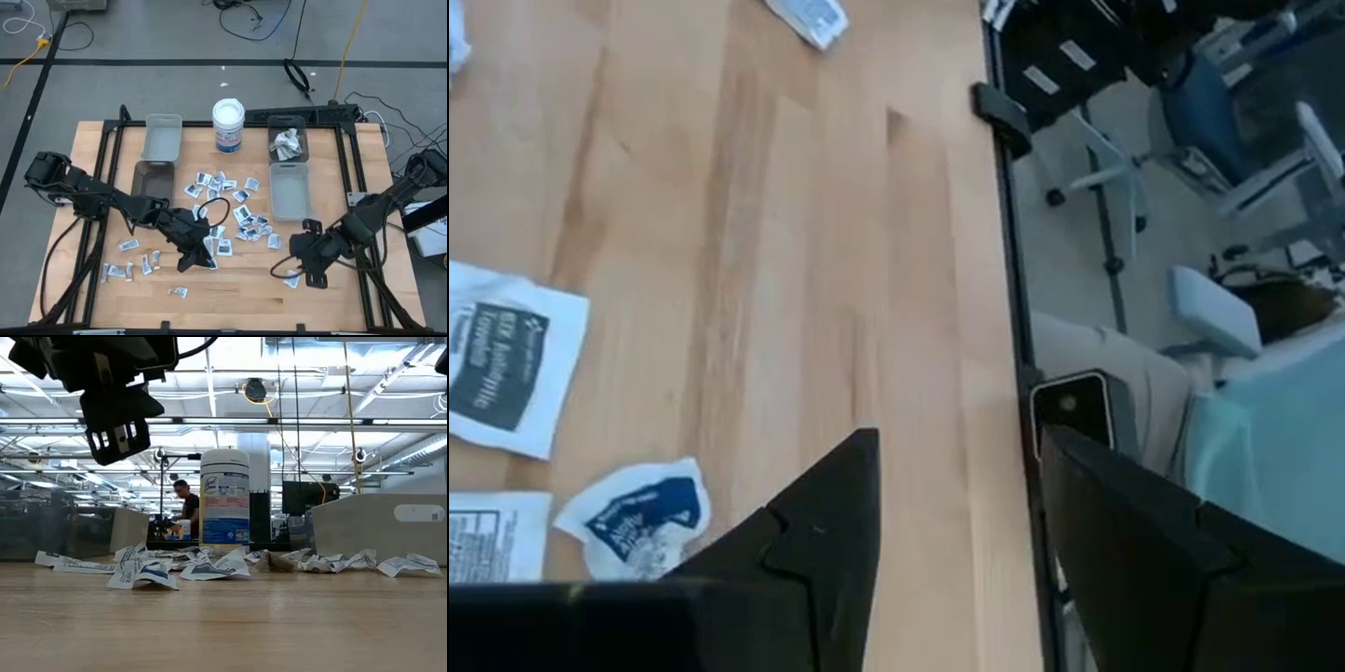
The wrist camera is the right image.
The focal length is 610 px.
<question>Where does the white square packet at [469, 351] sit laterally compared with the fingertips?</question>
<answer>left: 13.0cm</answer>
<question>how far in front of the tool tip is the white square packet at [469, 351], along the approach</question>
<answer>approximately 5.7cm</answer>
